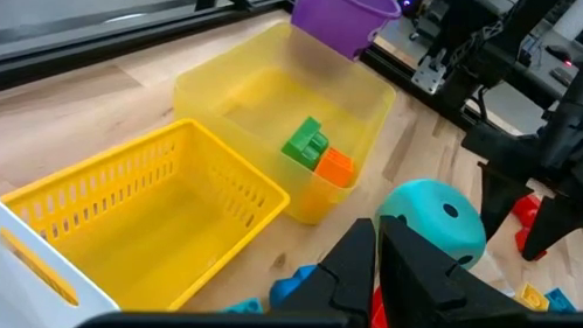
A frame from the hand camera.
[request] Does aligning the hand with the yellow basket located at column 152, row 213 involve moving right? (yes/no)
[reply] no
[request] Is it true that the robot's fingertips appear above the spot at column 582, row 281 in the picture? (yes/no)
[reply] yes
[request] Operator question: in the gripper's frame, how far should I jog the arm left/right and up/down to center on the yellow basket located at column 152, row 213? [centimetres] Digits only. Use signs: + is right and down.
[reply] -16.4, 8.5
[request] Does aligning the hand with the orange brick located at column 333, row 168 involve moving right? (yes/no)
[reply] no
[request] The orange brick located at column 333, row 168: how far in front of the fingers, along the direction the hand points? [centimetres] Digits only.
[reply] 23.8
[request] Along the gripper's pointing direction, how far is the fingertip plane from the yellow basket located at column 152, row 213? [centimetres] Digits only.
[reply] 17.8
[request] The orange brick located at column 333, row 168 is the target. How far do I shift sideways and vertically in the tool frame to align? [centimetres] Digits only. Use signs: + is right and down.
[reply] -1.8, 6.9
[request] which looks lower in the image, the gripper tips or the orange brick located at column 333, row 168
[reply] the gripper tips
